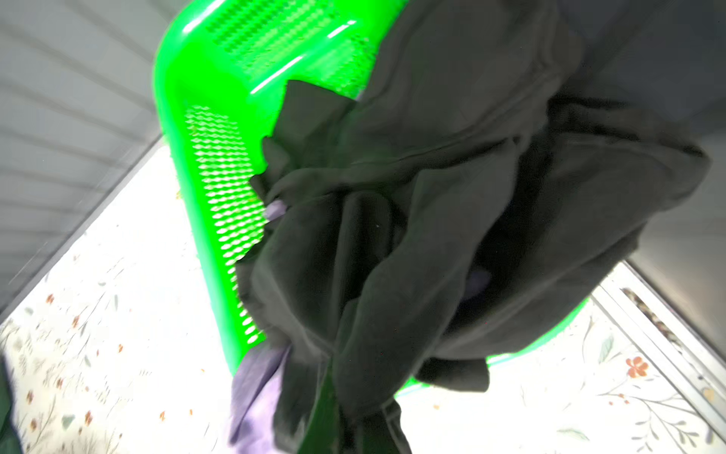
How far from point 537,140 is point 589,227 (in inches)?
2.15

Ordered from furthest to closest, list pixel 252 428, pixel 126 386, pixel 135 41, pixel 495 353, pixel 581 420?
pixel 126 386 → pixel 135 41 → pixel 581 420 → pixel 252 428 → pixel 495 353

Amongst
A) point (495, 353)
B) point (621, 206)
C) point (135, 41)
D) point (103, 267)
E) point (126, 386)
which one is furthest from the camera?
point (103, 267)

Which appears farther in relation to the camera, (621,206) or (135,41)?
(135,41)

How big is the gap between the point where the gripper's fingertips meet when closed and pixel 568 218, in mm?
114

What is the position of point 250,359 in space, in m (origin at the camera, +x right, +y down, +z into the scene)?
(-0.077, 0.099, 0.195)

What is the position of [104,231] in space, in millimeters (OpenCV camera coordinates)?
(-389, 15, 402)

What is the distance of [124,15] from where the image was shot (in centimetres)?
28.3

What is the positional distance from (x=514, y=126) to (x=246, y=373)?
233mm

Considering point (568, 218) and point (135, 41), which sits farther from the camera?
point (135, 41)

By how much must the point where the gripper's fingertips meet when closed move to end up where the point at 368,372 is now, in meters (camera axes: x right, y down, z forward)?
(0.006, -0.007, -0.016)

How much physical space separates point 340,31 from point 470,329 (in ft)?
1.06

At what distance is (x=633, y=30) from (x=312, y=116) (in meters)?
0.24

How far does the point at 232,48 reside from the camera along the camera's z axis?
28.5cm

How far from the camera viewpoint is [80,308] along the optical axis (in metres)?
0.40

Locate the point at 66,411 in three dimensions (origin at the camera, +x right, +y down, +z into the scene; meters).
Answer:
(-0.428, 0.269, 0.383)

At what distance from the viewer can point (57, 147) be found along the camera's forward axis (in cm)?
34.1

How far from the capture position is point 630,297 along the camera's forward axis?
21.0 centimetres

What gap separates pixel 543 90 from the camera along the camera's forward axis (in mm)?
135

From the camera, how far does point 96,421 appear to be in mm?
364

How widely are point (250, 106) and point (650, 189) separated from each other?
36.7 cm

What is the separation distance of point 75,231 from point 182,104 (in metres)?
0.39

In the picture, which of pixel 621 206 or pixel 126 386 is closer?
pixel 621 206

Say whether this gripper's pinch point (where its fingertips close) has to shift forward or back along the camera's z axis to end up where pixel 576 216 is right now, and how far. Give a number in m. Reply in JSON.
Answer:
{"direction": "forward", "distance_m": 0.020}

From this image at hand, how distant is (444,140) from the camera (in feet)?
0.51

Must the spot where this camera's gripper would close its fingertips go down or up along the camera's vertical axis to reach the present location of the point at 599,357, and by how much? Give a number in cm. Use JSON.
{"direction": "down", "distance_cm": 5.6}

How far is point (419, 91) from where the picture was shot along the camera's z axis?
0.17 m
